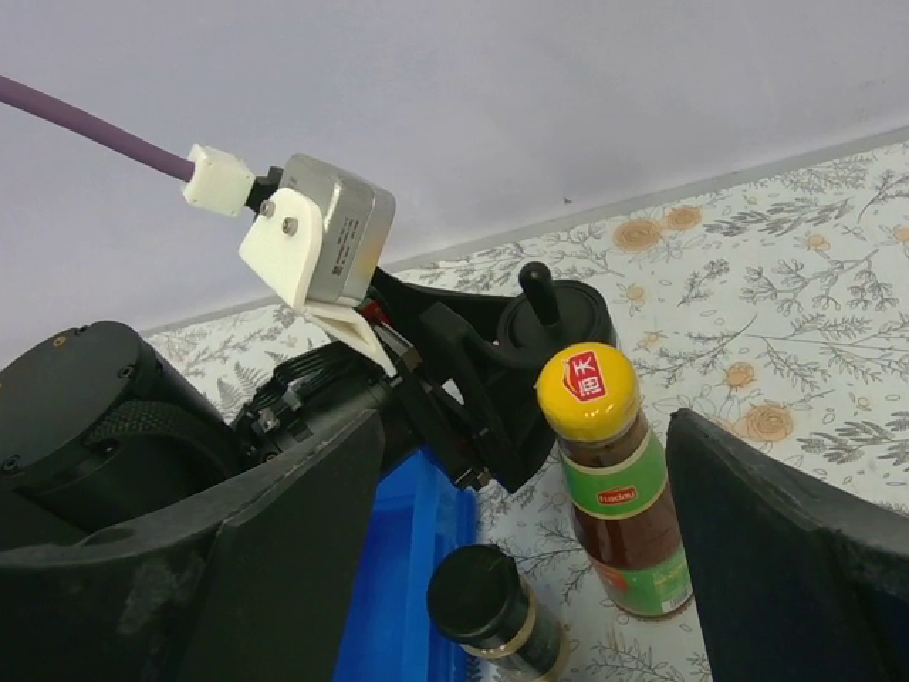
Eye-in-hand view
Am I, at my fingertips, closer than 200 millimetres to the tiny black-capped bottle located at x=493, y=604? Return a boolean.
true
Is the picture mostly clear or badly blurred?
Mostly clear
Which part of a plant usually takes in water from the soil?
The roots
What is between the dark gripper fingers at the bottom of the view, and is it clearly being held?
Bottles are between the open fingers, but none is clearly being held.
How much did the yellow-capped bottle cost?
I can't tell its price from the photo.
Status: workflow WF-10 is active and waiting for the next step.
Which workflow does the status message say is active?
WF-10
